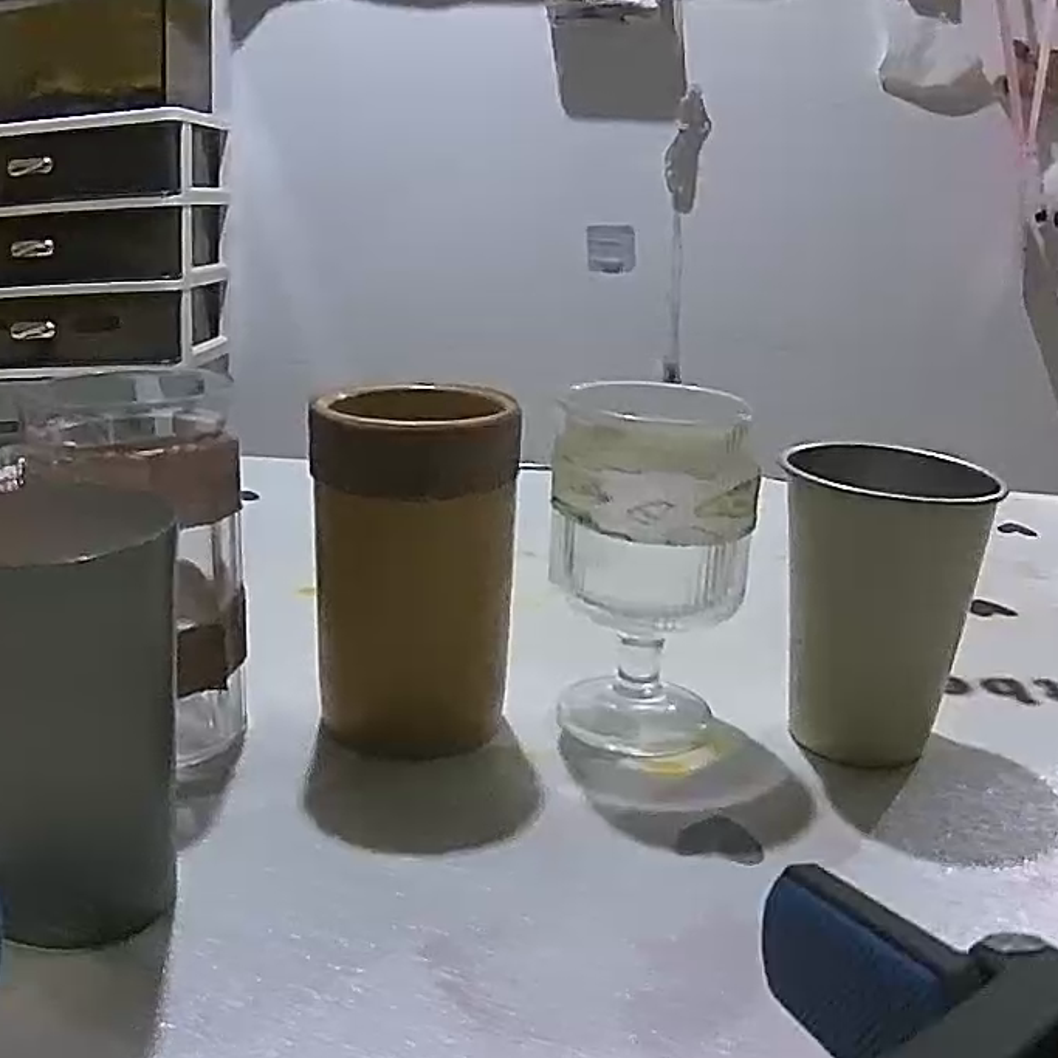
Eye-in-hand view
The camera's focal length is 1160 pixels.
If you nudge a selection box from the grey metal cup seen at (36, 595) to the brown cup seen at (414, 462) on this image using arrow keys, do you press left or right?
Right
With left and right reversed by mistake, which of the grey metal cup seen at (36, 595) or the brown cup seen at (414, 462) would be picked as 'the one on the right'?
The grey metal cup
